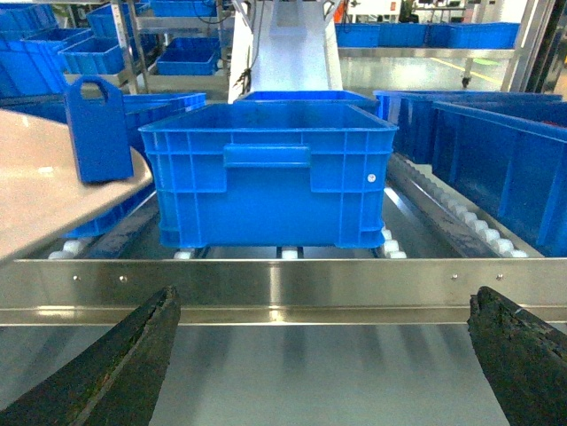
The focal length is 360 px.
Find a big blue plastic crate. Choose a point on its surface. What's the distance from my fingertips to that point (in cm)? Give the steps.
Where the fingertips would meet: at (321, 300), depth ≈ 10.1 cm
Big blue plastic crate: at (251, 173), depth ≈ 45.1 cm
Ahead = object depth - fingertip depth = 45.1 - 10.1 = 35.0 cm
Right of the fingertips ≈ -5.8 cm
Down from the fingertips ≈ -8.1 cm
Straight-line distance = √(ahead² + right² + down²) = √(35.0² + (-5.8)² + (-8.1)²) = 36.4 cm
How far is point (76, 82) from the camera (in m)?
0.340
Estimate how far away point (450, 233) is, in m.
0.563
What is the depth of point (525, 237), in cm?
53.8
